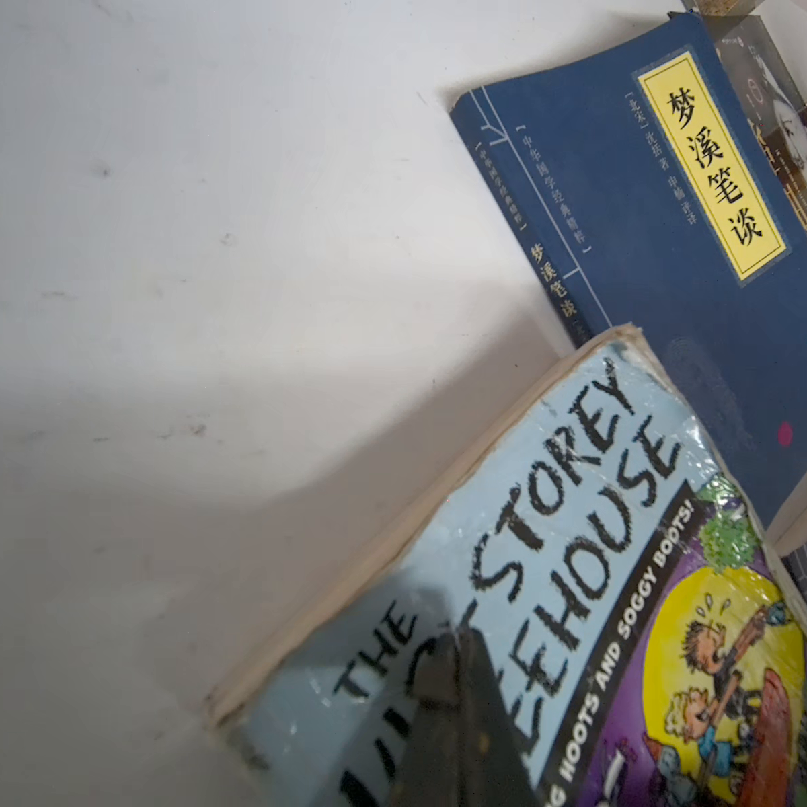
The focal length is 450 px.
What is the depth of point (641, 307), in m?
0.169
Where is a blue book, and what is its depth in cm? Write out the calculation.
Pixel: (619, 155)
Opposite edges: (573, 63), (797, 481)
Size in the image = √((797 - 573)² + (481 - 63)²) = 474 px
Real size ≈ 19.0 cm
Depth = focal length · real size / size in the image = 450 · 19.0 / 474 = 18.0 cm
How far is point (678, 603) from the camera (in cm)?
12.2
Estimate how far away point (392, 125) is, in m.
0.140
